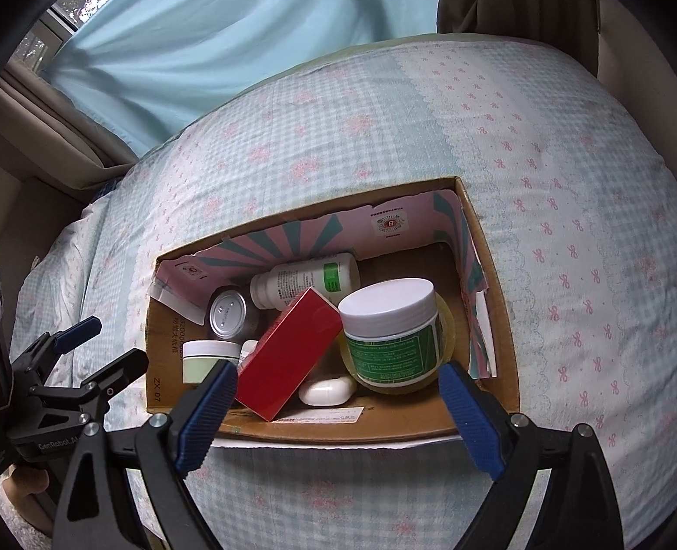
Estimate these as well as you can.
If I'm looking through this camera, how far away is point (x=213, y=428)?
A. 3.3 inches
B. 6.1 inches
A
If I'm looking through this camera, how far away is point (x=242, y=416)?
A. 15.1 inches
B. 7.6 inches
C. 1.9 inches
D. 3.8 inches
B
If I'm looking through this camera, how far away is point (x=265, y=148)?
A. 15.9 inches
B. 30.2 inches
A
If I'm looking through this camera, how far away is point (x=338, y=291)?
A. 15.6 inches
B. 9.1 inches
C. 26.7 inches
D. 5.3 inches
B
If I'm looking through this camera, how far away is point (x=465, y=153)?
A. 7.5 inches
B. 11.1 inches
B
If I'm looking through this camera, how far away is point (x=359, y=479)?
A. 15.7 inches
B. 7.9 inches
B
Between point (x=233, y=287) and point (x=242, y=416), how far is it?
A. 13.4 inches
B. 6.5 inches
B
Point (x=233, y=287) is less than 6.1 inches from camera, true?
A. No
B. Yes
A
